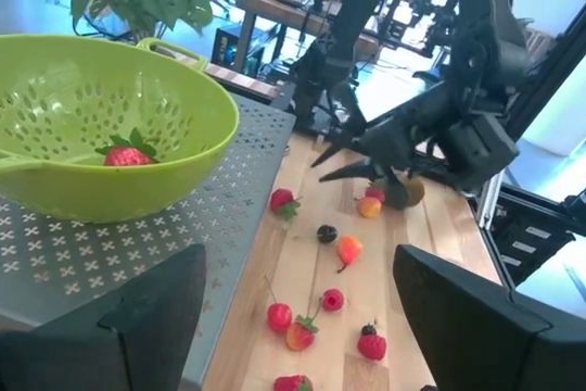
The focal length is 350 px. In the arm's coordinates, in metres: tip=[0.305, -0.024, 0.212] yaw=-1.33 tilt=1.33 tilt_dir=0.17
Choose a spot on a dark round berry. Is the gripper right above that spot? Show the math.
Dark round berry: at (327, 232)
Where the gripper would land: (254, 371)
Gap right in the picture ≈ 0.113 m
Gap up in the picture ≈ 0.269 m
Picture right, in the arm's axes = (cos(yaw), sin(yaw)) = (cos(-1.33), sin(-1.33)) = (0.238, -0.971)
Picture up, in the arm's axes = (-sin(yaw), cos(yaw)) = (0.971, 0.238)
Move = gap right * picture right + gap up * picture up = 0.113 * (0.238, -0.971) + 0.269 * (0.971, 0.238) = (0.288, -0.046) m
Goal = tip + move = (0.305, -0.024) + (0.288, -0.046) = (0.593, -0.070) m
Length of the move = sqrt(0.288^2 + (-0.046)^2) = 0.292 m
Lined up (within 0.02 m)? 0.292 >= 0.02, so no
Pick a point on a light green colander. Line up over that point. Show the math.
Light green colander: at (32, 96)
Where the gripper would land: (254, 371)
Gap right in the picture ≈ -0.158 m
Gap up in the picture ≈ 0.136 m
Picture right, in the arm's axes = (cos(yaw), sin(yaw)) = (cos(-1.33), sin(-1.33)) = (0.238, -0.971)
Picture up, in the arm's axes = (-sin(yaw), cos(yaw)) = (0.971, 0.238)
Move = gap right * picture right + gap up * picture up = -0.158 * (0.238, -0.971) + 0.136 * (0.971, 0.238) = (0.094, 0.186) m
Goal = tip + move = (0.305, -0.024) + (0.094, 0.186) = (0.399, 0.162) m
Length of the move = sqrt(0.094^2 + 0.186^2) = 0.208 m
Lined up already (within 0.02 m)? 0.208 >= 0.02, so no
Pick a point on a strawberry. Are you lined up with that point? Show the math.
Strawberry: at (372, 347)
Where the gripper would land: (254, 371)
Gap right in the picture ≈ 0.144 m
Gap up in the picture ≈ 0.118 m
Picture right, in the arm's axes = (cos(yaw), sin(yaw)) = (cos(-1.33), sin(-1.33)) = (0.238, -0.971)
Picture up, in the arm's axes = (-sin(yaw), cos(yaw)) = (0.971, 0.238)
Move = gap right * picture right + gap up * picture up = 0.144 * (0.238, -0.971) + 0.118 * (0.971, 0.238) = (0.149, -0.112) m
Goal = tip + move = (0.305, -0.024) + (0.149, -0.112) = (0.454, -0.136) m
Length of the move = sqrt(0.149^2 + (-0.112)^2) = 0.186 m
Lined up (within 0.02 m)? 0.186 >= 0.02, so no
